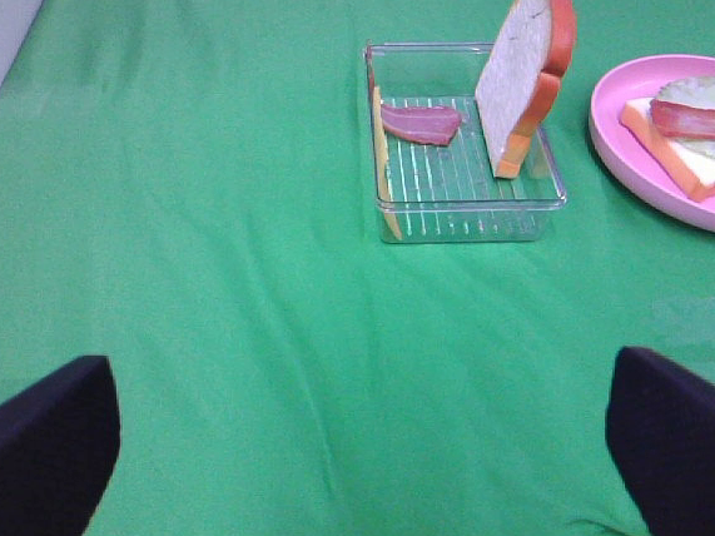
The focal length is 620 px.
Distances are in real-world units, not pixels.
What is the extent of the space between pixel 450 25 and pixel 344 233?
306 mm

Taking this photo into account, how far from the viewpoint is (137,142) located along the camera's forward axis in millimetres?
515

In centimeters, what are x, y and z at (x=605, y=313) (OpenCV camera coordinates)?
(16.9, 3.1, 42.5)

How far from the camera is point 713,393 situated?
99 millimetres

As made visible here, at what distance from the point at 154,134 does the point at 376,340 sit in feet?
0.89

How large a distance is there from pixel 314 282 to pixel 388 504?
15.4cm

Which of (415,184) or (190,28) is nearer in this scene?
(415,184)

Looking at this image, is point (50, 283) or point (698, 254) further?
point (698, 254)

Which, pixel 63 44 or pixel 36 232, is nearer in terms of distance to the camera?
pixel 36 232

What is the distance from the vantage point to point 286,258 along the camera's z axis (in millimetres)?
447

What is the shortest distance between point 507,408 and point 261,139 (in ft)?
0.97

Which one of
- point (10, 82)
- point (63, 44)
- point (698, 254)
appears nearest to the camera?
point (698, 254)

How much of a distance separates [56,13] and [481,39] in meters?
0.43

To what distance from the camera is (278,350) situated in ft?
1.32

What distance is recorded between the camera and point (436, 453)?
1.195 ft

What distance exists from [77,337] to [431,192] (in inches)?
10.80

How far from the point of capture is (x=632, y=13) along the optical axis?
0.66m

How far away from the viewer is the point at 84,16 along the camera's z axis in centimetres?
62.4

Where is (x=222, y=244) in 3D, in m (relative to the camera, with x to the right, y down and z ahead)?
(-0.099, -0.017, 0.452)

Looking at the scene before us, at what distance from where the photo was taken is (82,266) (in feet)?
1.44

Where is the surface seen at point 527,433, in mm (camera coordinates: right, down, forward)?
(101, 98, 373)

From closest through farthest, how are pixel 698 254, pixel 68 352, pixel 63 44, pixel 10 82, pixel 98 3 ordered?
pixel 68 352
pixel 698 254
pixel 10 82
pixel 63 44
pixel 98 3

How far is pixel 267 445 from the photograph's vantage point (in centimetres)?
36.5
